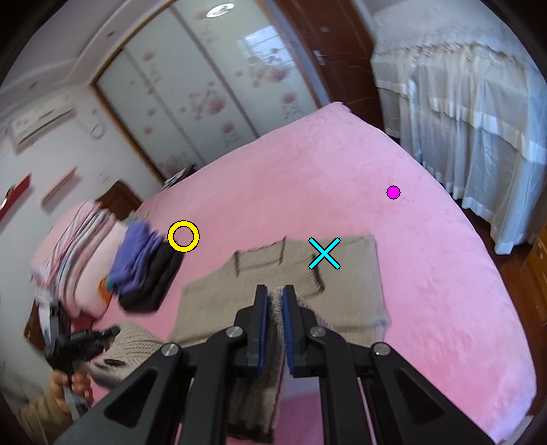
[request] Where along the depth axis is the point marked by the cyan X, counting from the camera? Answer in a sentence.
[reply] That's 17.0 in.
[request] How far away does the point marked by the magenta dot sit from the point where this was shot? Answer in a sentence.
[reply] The point marked by the magenta dot sits about 17.6 in away.
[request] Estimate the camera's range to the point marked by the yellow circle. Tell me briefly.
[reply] About 34.5 in from the camera.
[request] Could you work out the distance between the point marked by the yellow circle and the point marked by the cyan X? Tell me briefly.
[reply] About 26.9 in, straight-line.
